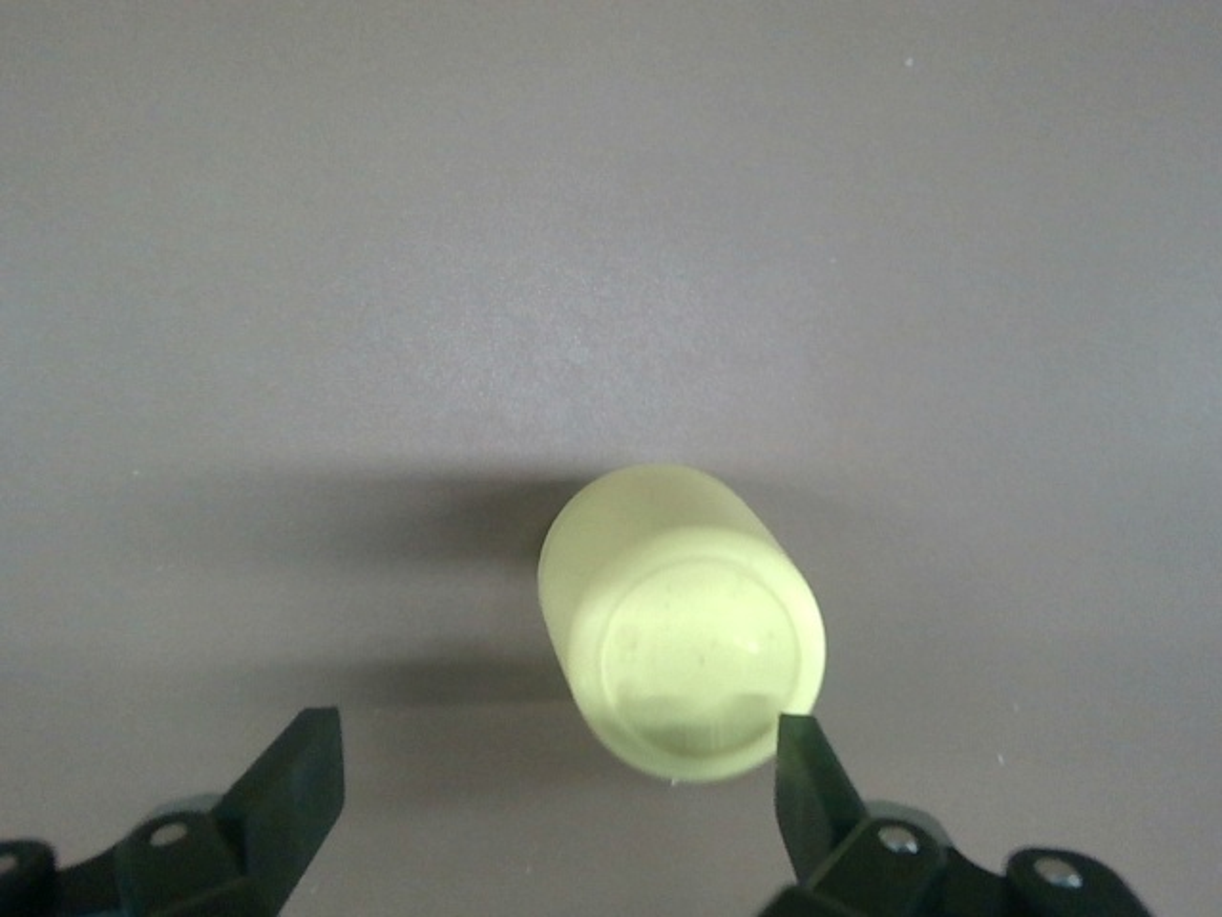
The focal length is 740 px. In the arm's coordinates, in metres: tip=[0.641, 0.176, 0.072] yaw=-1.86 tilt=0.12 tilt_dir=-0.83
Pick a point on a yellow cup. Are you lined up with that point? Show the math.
Yellow cup: pixel (684, 625)
Spot straight below the gripper: (566, 643)
Error right in the picture ≈ 0.025 m
Error up in the picture ≈ 0.025 m
Picture right, in the arm's axes = (cos(yaw), sin(yaw)) = (cos(-1.86), sin(-1.86)) = (-0.285, -0.958)
Picture up, in the arm's axes = (-sin(yaw), cos(yaw)) = (0.958, -0.285)
Move = error right × picture right + error up × picture up = 0.025 × (-0.285, -0.958) + 0.025 × (0.958, -0.285) = (0.017, -0.031) m
Target = tip + move = (0.641, 0.176) + (0.017, -0.031) = (0.658, 0.145) m
Length of the move = √(0.017² + (-0.031)²) = 0.035 m
Lined up (within 0.02 m)? 0.035 ≥ 0.02, so no
